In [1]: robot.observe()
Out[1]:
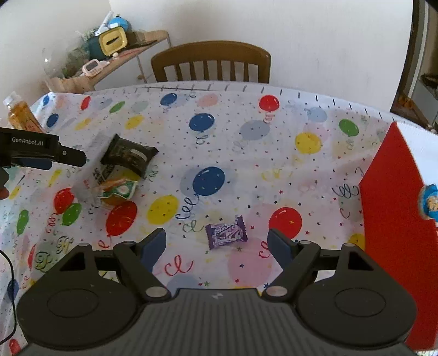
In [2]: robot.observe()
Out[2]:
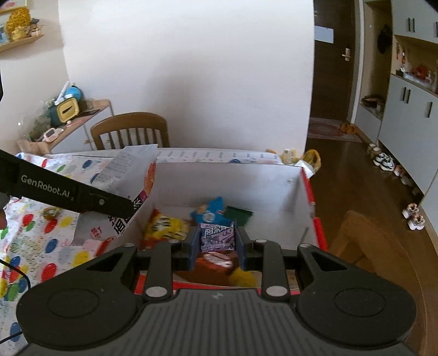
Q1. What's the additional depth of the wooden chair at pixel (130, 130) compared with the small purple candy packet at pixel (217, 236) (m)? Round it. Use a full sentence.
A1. Along the depth axis, the wooden chair at pixel (130, 130) lies beyond the small purple candy packet at pixel (217, 236) by 0.80 m.

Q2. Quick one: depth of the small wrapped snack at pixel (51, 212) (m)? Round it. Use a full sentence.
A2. The small wrapped snack at pixel (51, 212) sits 0.38 m from the camera.

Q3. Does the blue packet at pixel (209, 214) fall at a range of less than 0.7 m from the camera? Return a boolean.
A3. True

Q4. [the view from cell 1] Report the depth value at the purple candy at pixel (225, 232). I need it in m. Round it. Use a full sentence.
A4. Relative to the camera, the purple candy at pixel (225, 232) sits at a depth of 0.21 m.

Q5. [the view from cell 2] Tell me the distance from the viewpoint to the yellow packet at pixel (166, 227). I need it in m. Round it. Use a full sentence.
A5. Seen from the camera, the yellow packet at pixel (166, 227) lies at a depth of 0.29 m.

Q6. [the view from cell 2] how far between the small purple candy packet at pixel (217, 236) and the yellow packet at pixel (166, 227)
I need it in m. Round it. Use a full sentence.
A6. As the crow flies, the small purple candy packet at pixel (217, 236) to the yellow packet at pixel (166, 227) is 0.17 m.

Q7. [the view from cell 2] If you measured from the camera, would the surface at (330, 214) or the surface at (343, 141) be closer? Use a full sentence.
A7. Of the surface at (330, 214) and the surface at (343, 141), the one in front from the camera's view is the surface at (330, 214).

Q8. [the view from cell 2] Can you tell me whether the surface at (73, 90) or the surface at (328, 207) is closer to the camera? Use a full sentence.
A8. Weighing the surface at (73, 90) against the surface at (328, 207) for camera distance, the nearer is the surface at (73, 90).

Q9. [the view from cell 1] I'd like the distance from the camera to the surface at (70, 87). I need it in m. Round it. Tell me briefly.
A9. The depth of the surface at (70, 87) is 0.53 m.

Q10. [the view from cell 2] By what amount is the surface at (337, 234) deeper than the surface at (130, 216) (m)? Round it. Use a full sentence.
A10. Along the optical axis, the surface at (337, 234) is offset behind the surface at (130, 216) by 0.23 m.

